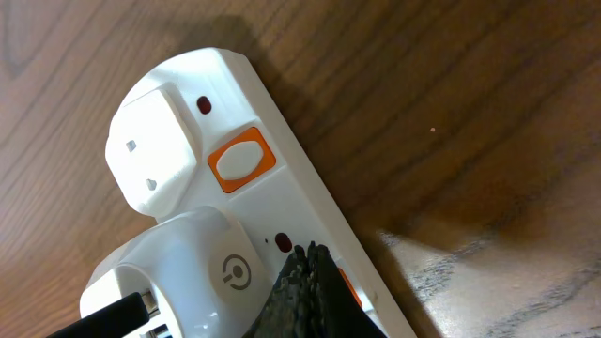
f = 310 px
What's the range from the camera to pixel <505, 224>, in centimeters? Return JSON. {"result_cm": 9.1}
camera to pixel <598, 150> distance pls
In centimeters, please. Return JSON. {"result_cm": 7.9}
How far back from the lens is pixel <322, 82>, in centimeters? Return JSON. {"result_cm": 11.1}
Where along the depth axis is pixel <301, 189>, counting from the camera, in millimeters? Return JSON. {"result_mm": 101}
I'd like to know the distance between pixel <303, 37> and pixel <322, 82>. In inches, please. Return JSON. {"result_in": 0.7}
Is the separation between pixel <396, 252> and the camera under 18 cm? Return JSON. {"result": true}
